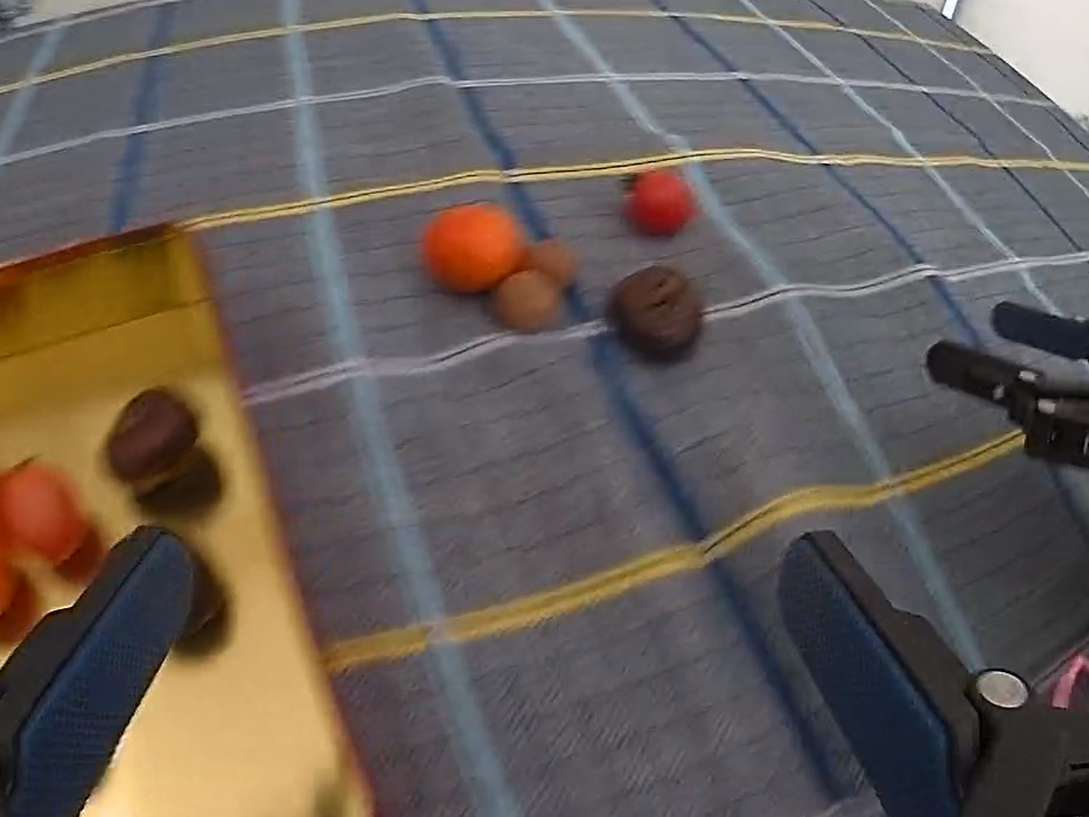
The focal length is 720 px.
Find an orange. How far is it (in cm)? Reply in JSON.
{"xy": [470, 244], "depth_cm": 29.9}
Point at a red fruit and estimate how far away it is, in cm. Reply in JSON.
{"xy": [36, 512], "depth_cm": 20.1}
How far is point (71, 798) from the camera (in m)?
0.062
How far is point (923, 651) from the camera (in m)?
0.070
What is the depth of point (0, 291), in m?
0.247
